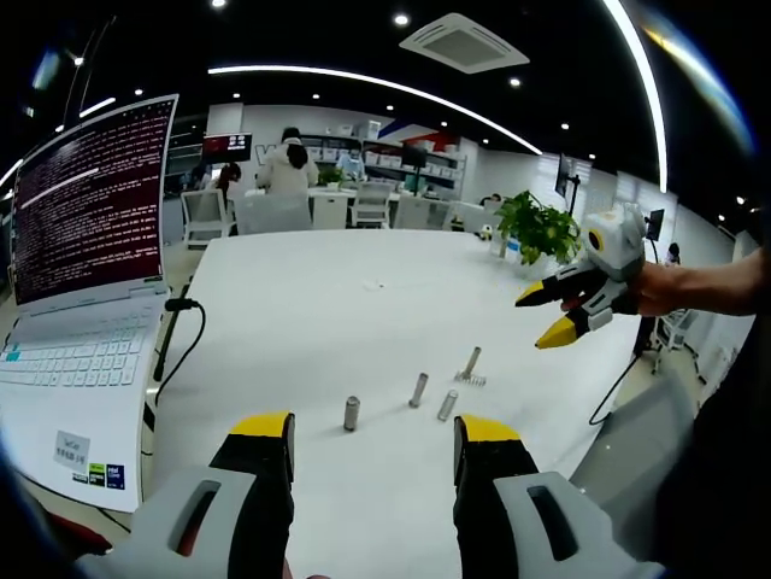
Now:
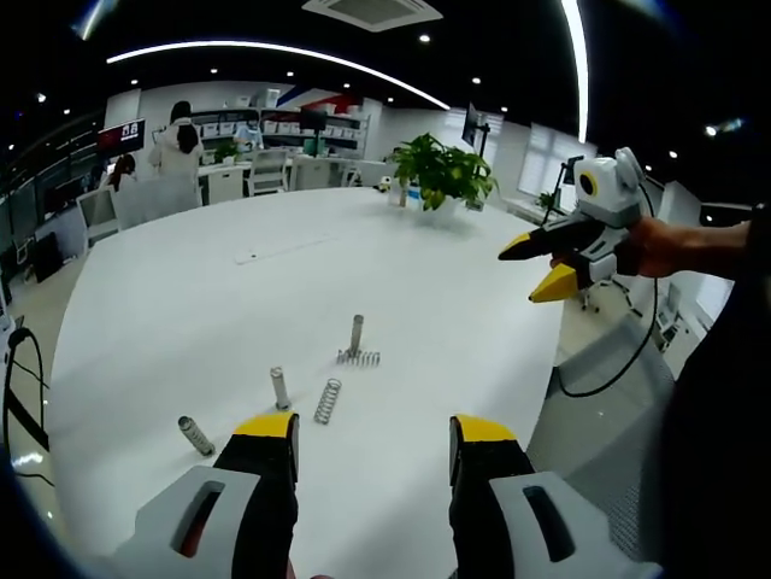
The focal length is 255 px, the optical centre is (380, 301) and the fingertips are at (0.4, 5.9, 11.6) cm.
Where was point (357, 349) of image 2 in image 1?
[470, 372]
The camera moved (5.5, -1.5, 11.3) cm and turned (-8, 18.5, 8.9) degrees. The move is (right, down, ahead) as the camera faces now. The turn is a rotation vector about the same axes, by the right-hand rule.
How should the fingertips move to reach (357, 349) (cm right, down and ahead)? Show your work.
Same point in image 1: (470, 372)
Lens distortion: too large to triangulate
Depth ≈ 31.2 cm
Right of the camera = (x - centre x) × depth / focal length = (357 - 380) × 31.2 / 255 = -2.8 cm
Down from the camera = (y - centre y) × depth / focal length = (349 - 301) × 31.2 / 255 = 5.9 cm
Offset = (right, down, depth) - fingertips = (-2.8, 5.9, 31.2) - (0.4, 5.9, 11.6) = (-3.2, 0.0, 19.6) cm
Between the fingers? no
